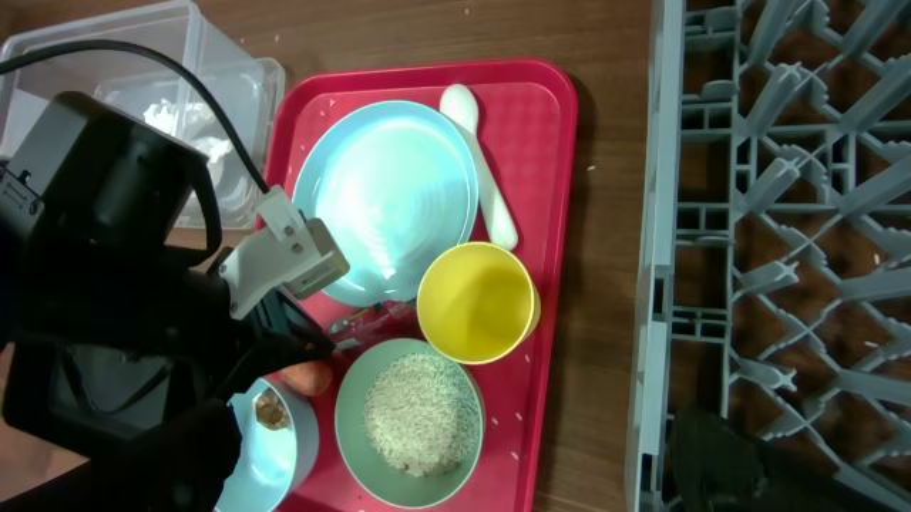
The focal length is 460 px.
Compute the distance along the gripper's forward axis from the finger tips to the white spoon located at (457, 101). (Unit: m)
I'd say 0.343 m.
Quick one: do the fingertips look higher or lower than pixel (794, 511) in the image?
The fingertips are higher in the image.
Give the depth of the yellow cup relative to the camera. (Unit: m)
About 0.362 m from the camera.
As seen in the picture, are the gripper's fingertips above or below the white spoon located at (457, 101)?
The gripper's fingertips appear below the white spoon located at (457, 101) in the picture.
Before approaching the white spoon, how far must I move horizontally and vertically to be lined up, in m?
Correction is 0.004 m to the right and 0.026 m up.
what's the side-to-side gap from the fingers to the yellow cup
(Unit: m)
It comes to 0.021 m to the right.
